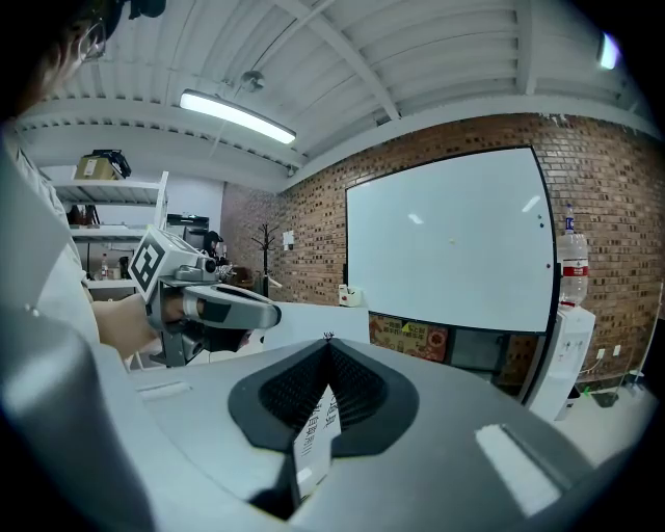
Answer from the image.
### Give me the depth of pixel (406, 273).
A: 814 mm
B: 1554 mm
A: 814 mm

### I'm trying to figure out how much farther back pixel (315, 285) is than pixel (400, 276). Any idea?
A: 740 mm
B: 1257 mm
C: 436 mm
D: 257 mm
B: 1257 mm

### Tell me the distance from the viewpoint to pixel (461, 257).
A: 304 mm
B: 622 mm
B: 622 mm

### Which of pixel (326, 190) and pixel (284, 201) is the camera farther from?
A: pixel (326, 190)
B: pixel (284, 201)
B: pixel (284, 201)

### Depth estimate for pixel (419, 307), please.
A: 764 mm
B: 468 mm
A: 764 mm

